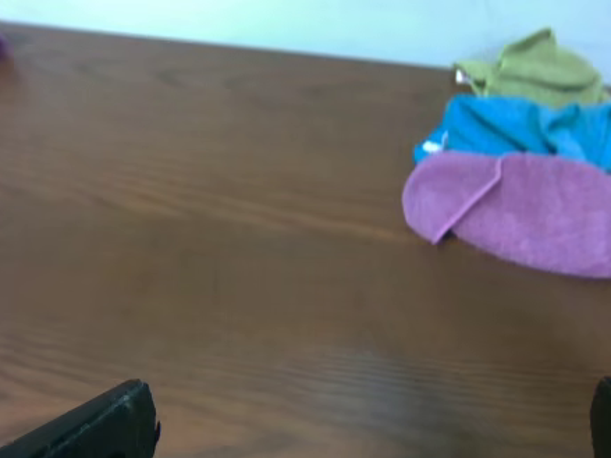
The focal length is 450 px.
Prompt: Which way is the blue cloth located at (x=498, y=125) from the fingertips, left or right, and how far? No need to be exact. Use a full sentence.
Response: I need to move sideways to line up with the blue cloth located at (x=498, y=125), and the move is 0.14 m right.

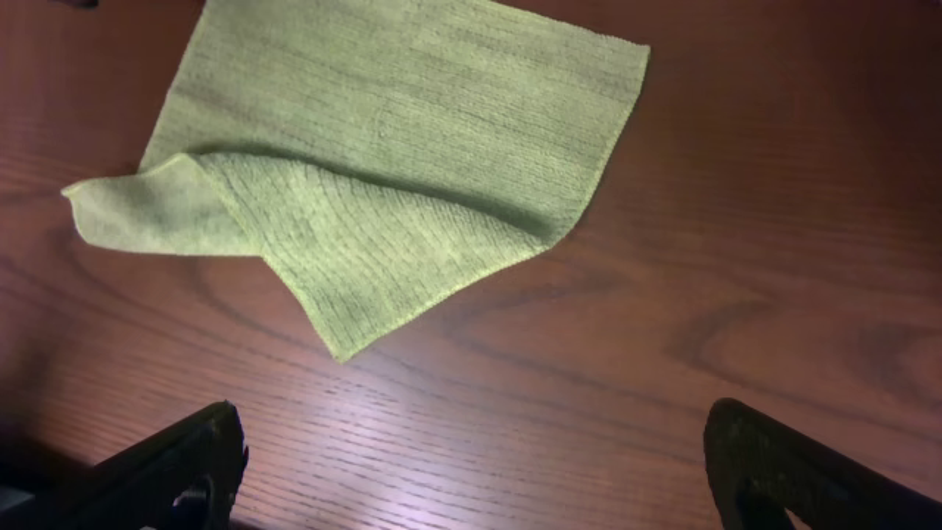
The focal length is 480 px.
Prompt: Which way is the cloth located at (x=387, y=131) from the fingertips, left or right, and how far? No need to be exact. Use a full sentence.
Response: I need to move sideways to line up with the cloth located at (x=387, y=131), and the move is 0.05 m left.

